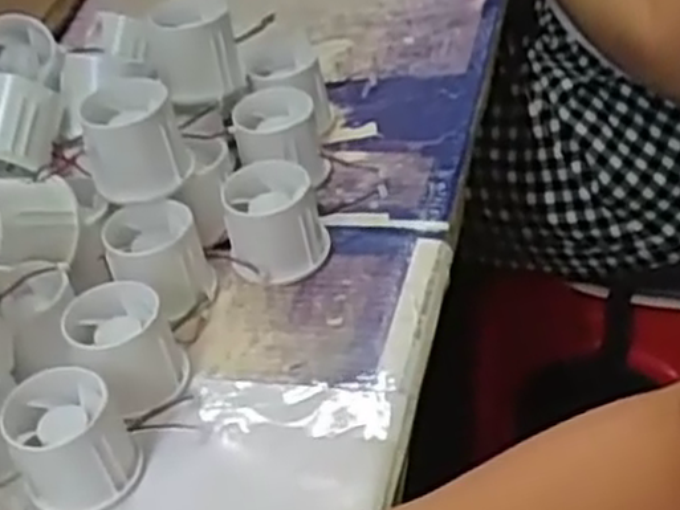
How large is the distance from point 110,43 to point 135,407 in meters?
0.281

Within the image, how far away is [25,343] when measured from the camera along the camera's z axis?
1.625 ft

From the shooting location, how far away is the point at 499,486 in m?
0.354

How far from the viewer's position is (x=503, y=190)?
2.847ft

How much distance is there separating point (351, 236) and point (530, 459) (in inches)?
10.04

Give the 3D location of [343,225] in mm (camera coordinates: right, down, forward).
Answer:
(2, -17, 608)

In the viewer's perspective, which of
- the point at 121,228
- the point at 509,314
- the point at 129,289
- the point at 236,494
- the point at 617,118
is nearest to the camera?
the point at 236,494

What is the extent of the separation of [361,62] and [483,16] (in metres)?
0.109

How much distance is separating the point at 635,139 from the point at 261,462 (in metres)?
0.488

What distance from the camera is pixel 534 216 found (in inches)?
33.85

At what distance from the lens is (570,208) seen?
84.0 cm

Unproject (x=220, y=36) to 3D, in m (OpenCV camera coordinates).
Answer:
(-0.075, -0.135, 0.634)

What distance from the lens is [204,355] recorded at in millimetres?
537

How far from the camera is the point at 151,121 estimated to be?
1.811 ft

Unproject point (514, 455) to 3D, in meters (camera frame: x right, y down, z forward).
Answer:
(0.066, 0.076, 0.374)

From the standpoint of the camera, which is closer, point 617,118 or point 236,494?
point 236,494

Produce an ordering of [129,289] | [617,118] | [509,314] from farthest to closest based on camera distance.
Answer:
[509,314] → [617,118] → [129,289]

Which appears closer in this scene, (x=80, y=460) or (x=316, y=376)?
(x=80, y=460)

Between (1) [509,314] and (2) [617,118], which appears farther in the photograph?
(1) [509,314]

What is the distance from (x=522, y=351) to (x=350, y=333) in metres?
0.455

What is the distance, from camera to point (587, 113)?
2.717 feet

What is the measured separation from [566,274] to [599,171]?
5.34 inches

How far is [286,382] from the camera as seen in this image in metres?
0.519
